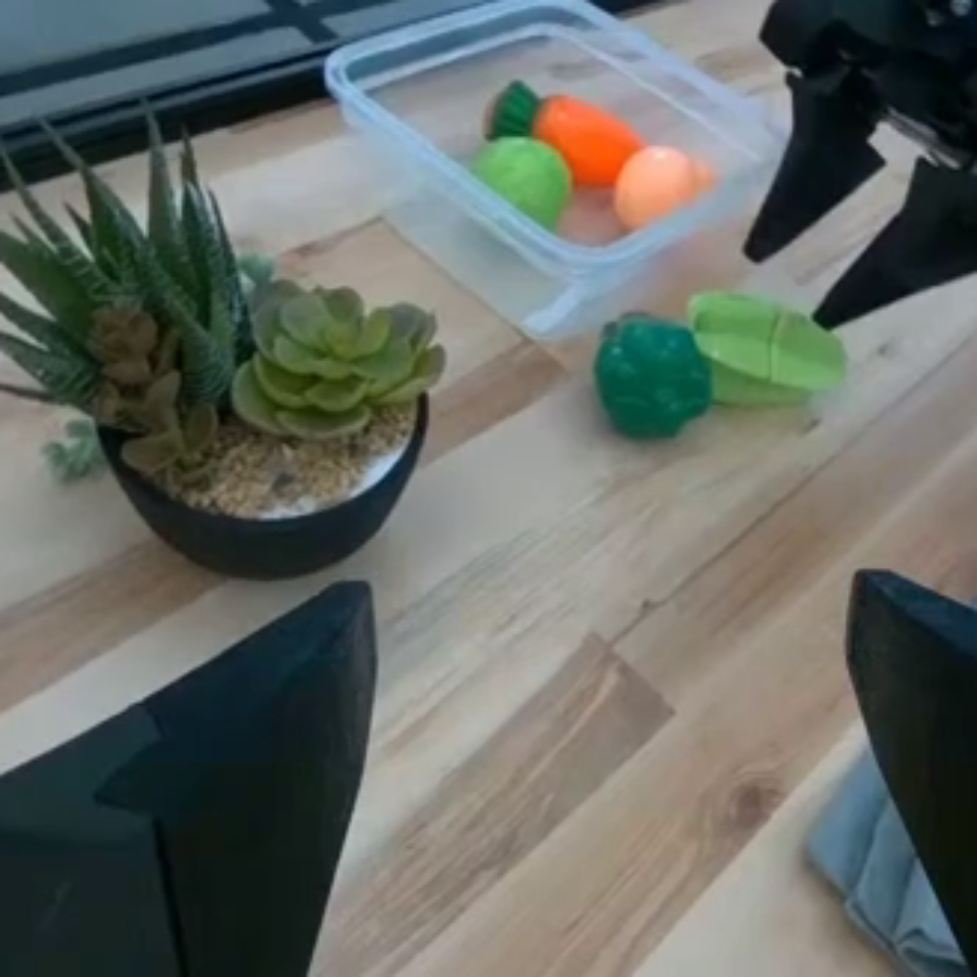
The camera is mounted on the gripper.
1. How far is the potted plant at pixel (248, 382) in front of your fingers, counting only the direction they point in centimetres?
17.9 cm
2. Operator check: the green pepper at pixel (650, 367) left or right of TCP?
right
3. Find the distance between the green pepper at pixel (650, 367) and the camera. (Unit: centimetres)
38.2 cm
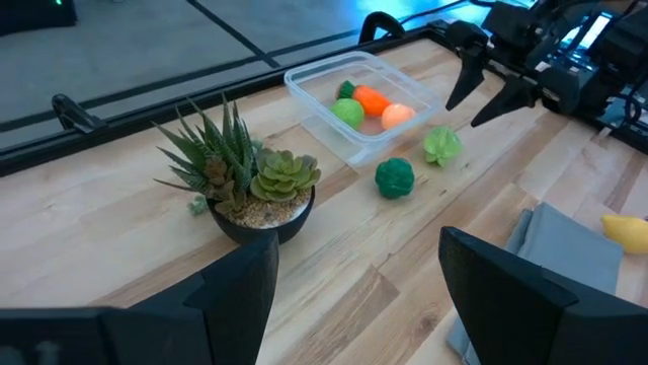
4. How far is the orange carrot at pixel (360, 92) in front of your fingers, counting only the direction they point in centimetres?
41.9 cm
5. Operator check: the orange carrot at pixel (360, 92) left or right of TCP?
right
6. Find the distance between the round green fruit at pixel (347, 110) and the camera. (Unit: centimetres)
46.3 cm
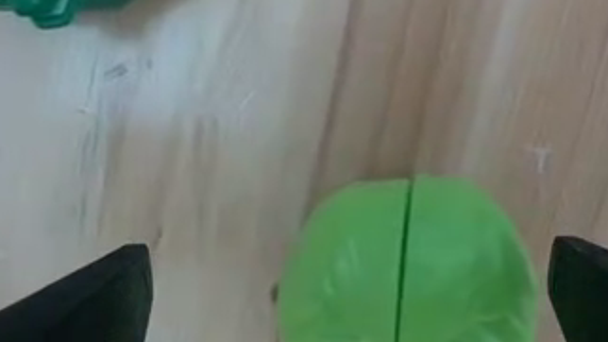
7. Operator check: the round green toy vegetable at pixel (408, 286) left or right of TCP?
right
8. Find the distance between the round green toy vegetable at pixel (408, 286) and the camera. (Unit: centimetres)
10.7 cm
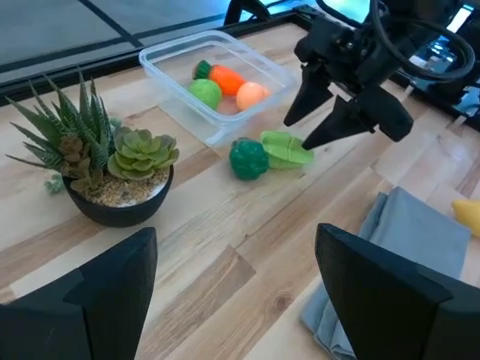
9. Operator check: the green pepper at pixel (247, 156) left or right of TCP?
right
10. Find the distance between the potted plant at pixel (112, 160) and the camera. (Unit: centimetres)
28.7 cm
